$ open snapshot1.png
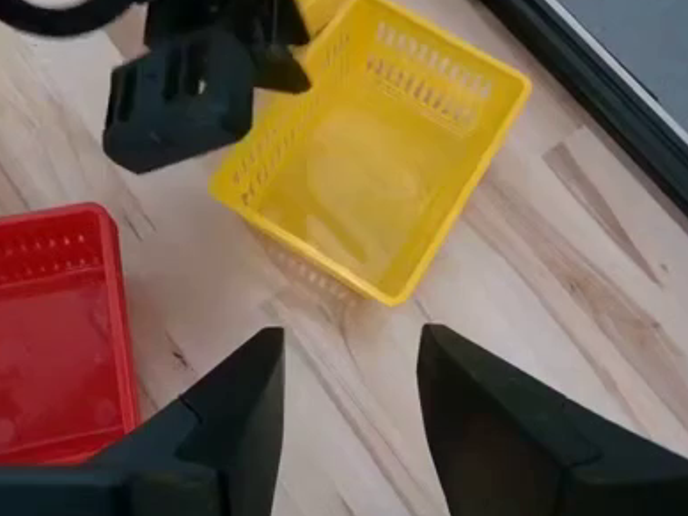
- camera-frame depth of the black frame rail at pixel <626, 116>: 380 mm.
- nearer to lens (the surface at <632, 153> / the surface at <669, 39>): The surface at <632, 153>.
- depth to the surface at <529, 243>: 359 mm.
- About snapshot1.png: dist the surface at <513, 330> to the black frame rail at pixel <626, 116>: 161 mm.
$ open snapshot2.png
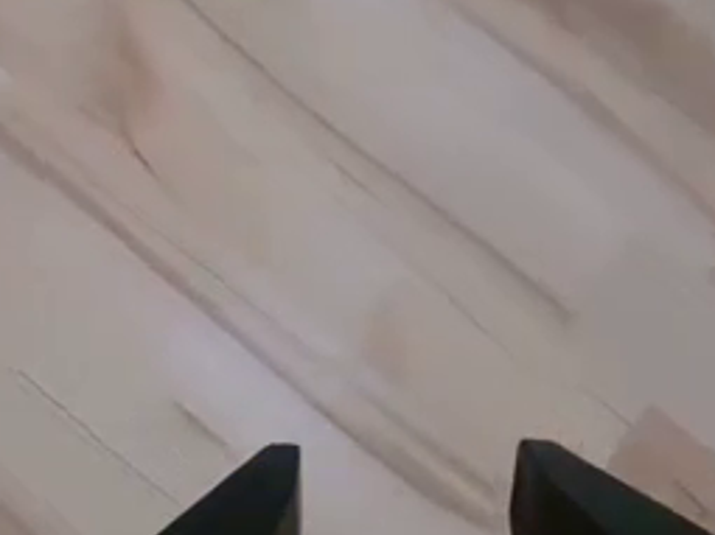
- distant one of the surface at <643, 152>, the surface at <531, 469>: The surface at <643, 152>.
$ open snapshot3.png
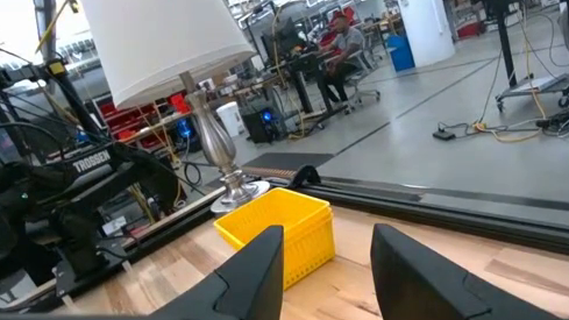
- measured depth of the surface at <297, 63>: 4210 mm.
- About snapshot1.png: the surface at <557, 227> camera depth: 364 mm.
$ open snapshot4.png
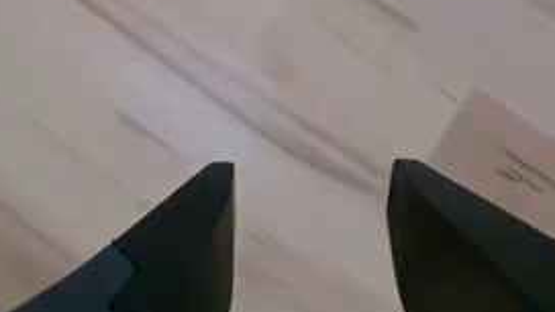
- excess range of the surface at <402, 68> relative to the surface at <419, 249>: 171 mm.
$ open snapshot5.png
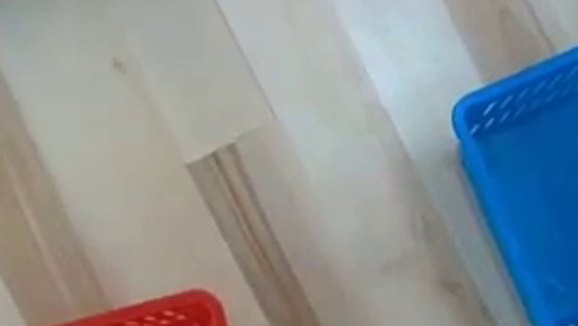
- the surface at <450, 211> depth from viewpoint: 303 mm.
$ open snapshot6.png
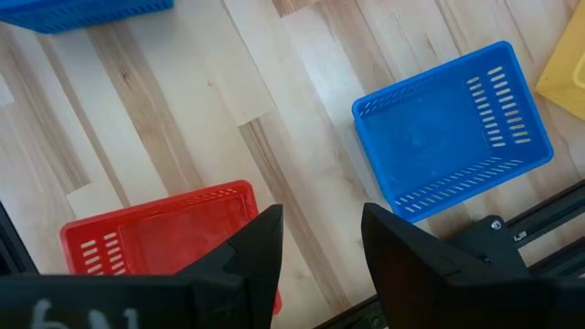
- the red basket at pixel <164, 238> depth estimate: 294 mm.
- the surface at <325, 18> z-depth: 304 mm.
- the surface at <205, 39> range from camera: 295 mm.
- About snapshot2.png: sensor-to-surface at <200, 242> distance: 277 mm.
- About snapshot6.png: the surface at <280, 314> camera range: 303 mm.
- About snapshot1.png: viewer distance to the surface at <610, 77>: 383 mm.
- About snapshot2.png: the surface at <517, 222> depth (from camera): 287 mm.
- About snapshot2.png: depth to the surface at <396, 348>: 269 mm.
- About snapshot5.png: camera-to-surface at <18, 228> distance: 299 mm.
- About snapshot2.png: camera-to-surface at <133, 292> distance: 269 mm.
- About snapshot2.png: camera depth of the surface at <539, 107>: 302 mm.
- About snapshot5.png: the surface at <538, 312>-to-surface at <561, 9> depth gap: 73 mm.
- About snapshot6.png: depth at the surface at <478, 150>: 314 mm.
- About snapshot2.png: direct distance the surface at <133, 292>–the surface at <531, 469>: 193 mm.
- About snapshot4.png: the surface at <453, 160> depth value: 258 mm.
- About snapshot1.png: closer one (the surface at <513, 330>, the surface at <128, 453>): The surface at <128, 453>.
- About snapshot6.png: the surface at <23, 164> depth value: 284 mm.
